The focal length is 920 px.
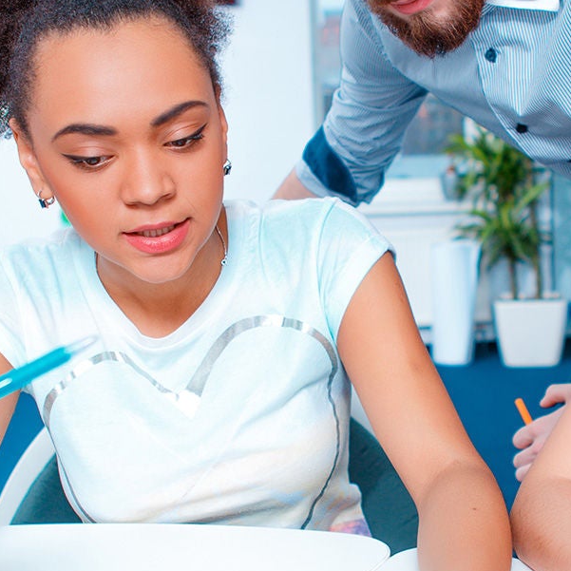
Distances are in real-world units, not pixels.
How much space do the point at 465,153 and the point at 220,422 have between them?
173 inches

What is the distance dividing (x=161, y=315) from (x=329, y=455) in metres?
0.31

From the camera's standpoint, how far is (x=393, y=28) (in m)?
1.57

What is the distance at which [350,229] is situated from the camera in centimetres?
134

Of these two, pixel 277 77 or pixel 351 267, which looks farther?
pixel 277 77

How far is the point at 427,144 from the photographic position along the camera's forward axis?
5.83 metres

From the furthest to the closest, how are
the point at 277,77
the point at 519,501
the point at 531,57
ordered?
1. the point at 277,77
2. the point at 531,57
3. the point at 519,501

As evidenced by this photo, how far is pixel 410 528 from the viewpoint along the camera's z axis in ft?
4.46

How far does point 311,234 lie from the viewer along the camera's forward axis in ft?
4.44

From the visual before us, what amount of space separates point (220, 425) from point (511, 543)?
45cm

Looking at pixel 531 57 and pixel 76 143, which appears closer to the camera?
pixel 76 143

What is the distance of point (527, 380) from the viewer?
15.6 ft

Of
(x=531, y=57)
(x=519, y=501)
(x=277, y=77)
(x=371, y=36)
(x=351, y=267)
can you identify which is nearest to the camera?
(x=519, y=501)

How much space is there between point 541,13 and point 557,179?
4.08m

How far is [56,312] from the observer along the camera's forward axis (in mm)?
1335

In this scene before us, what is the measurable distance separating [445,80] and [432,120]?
164 inches

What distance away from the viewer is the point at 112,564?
99 centimetres

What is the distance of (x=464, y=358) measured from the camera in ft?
17.1

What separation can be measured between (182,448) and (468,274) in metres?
3.99

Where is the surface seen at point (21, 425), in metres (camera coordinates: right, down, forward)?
(-1.26, 0.67, 4.65)

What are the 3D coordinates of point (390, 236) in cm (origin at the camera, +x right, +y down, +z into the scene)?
(65, -31, 566)

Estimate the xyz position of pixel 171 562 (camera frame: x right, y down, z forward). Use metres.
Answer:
(-0.11, 0.28, 0.98)

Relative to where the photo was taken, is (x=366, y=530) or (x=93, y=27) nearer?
(x=93, y=27)
